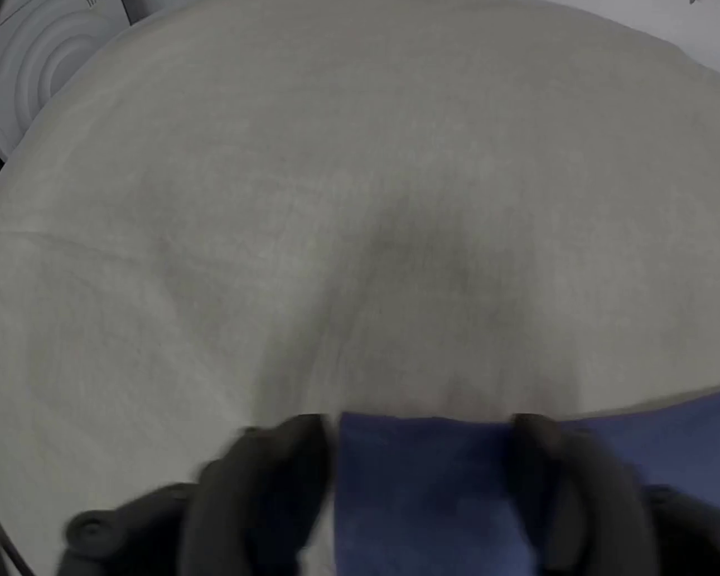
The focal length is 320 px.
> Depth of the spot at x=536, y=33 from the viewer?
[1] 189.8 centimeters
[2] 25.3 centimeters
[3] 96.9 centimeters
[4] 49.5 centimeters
2
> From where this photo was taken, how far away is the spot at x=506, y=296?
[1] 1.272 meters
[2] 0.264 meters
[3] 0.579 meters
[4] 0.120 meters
4
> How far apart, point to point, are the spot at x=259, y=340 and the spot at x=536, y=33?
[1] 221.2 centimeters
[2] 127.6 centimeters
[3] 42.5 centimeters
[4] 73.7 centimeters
3
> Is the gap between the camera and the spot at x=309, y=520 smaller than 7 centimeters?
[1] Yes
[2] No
2
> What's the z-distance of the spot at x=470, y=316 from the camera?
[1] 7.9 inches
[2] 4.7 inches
2
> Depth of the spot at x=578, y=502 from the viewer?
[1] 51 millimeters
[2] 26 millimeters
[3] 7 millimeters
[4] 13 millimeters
1
